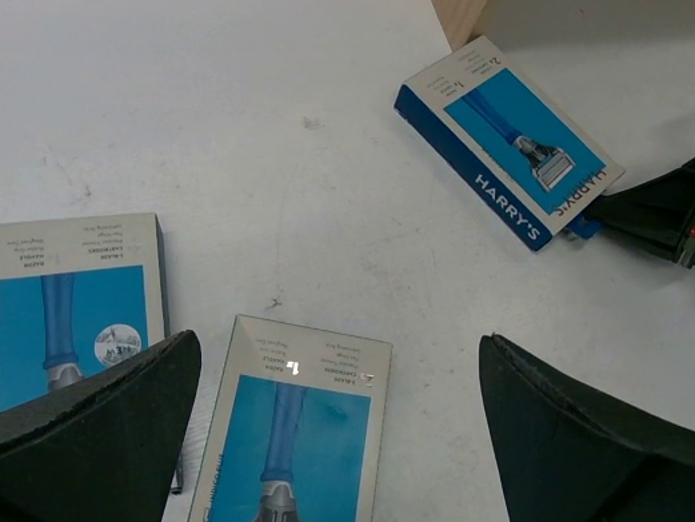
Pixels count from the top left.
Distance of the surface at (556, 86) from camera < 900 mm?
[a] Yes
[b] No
a
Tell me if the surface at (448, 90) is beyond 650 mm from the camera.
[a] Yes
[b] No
b
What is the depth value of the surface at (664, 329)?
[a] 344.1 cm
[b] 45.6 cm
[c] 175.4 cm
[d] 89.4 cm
b
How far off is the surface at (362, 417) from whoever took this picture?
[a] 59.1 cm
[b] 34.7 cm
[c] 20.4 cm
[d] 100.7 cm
b
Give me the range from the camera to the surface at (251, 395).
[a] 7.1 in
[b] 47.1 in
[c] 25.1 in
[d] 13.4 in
d
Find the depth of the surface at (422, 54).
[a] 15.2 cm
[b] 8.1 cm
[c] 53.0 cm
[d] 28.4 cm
c
